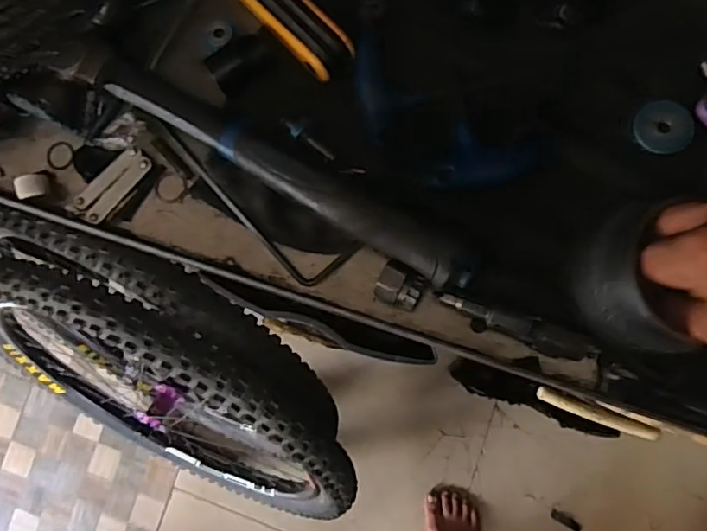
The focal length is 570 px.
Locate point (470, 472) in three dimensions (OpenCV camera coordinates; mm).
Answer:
(241, 425, 1168)

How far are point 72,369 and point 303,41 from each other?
904mm

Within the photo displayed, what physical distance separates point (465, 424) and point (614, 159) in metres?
0.898

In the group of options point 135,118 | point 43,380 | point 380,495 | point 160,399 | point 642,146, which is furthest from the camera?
point 380,495

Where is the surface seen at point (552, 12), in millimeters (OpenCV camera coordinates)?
(140, -178, 401)

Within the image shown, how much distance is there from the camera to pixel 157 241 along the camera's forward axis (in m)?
0.417

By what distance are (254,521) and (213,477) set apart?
13.0cm

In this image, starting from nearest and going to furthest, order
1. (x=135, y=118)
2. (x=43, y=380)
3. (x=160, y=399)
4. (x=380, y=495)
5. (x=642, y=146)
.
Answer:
(x=642, y=146) < (x=135, y=118) < (x=160, y=399) < (x=43, y=380) < (x=380, y=495)

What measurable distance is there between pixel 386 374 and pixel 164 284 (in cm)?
63.6

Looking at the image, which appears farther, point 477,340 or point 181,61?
point 181,61

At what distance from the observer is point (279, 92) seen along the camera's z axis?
0.414m

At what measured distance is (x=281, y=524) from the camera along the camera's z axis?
1204 mm

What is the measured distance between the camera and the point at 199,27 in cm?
43.2

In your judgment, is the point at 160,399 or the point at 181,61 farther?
the point at 160,399

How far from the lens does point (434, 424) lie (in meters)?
1.184

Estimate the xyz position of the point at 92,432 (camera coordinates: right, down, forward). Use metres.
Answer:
(-0.579, 0.372, 1.265)

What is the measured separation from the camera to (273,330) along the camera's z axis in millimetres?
728

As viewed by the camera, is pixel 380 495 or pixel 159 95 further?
pixel 380 495

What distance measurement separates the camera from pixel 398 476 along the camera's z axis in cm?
119.0

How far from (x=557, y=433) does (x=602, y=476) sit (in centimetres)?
11.9

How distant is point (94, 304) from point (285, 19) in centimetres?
41.8

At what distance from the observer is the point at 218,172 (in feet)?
1.340

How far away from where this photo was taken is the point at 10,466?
50.66 inches
